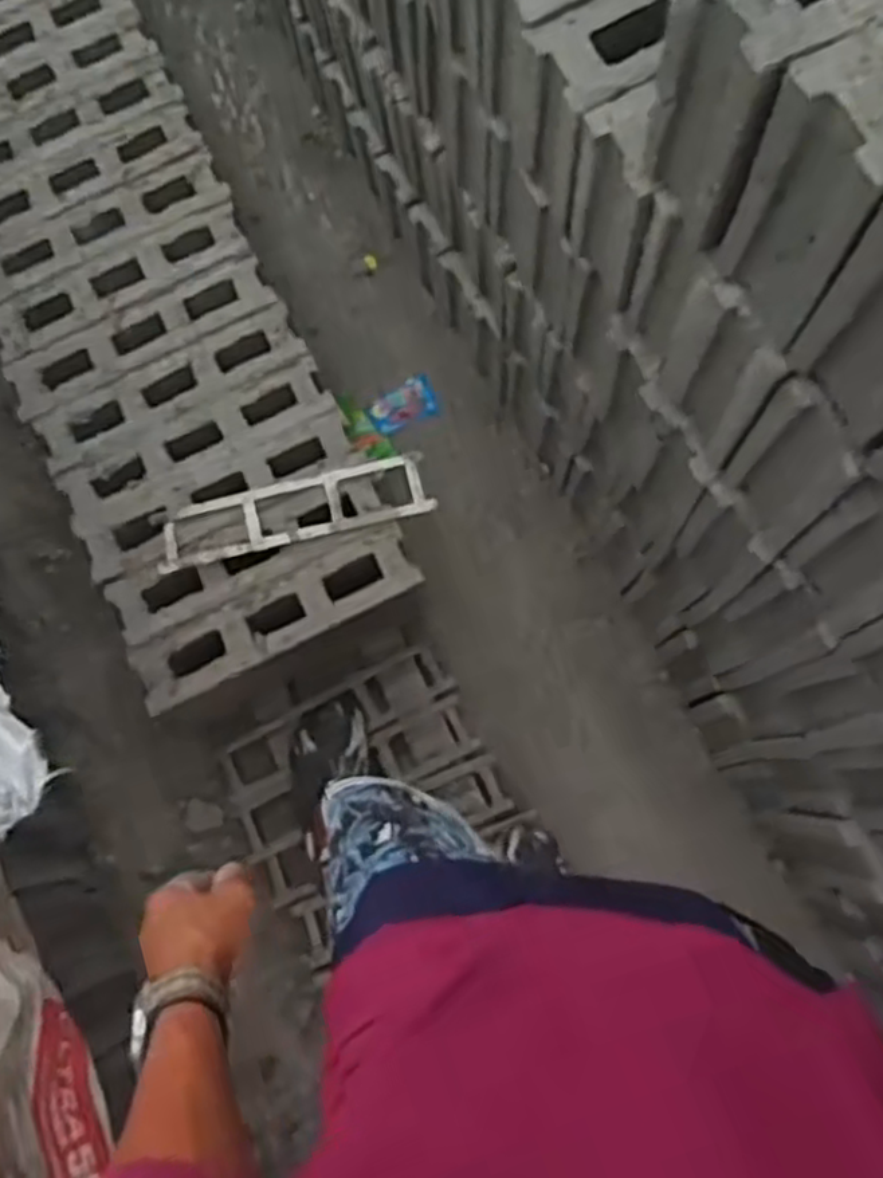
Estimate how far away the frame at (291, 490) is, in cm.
122.4
